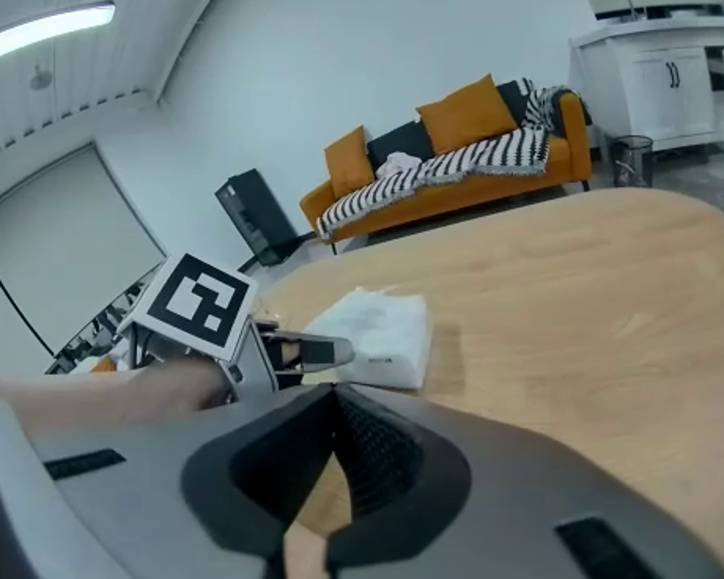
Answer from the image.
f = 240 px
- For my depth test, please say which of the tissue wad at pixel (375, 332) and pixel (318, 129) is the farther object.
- Pixel (318, 129)
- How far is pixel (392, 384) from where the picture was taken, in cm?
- 24.1 centimeters
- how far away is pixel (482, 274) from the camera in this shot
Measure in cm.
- 31.7 centimeters
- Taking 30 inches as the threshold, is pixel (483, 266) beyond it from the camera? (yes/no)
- No
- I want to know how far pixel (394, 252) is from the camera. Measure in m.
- 0.485 meters
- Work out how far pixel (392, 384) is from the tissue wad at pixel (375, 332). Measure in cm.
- 5.7 centimeters
